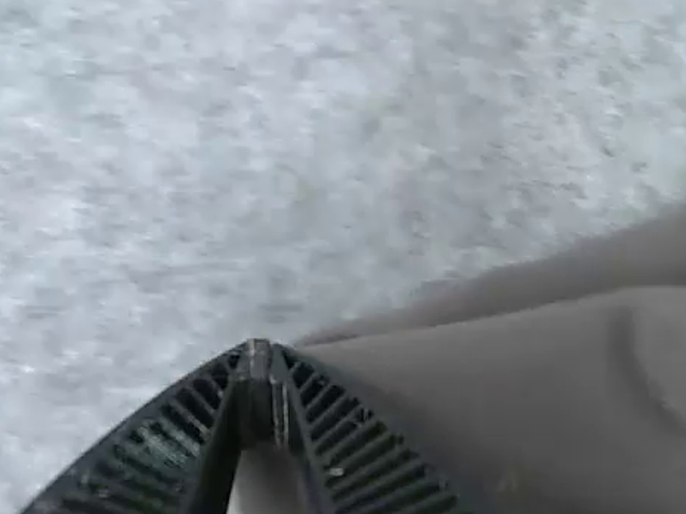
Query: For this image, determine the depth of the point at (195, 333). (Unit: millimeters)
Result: 146
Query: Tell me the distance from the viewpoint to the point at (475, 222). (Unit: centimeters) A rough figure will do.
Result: 16
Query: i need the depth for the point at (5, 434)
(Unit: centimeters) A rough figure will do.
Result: 14
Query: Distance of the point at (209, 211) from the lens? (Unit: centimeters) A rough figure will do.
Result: 15
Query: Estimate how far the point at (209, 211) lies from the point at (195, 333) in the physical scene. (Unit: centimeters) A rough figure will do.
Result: 3
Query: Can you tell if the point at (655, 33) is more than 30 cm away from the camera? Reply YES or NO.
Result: NO
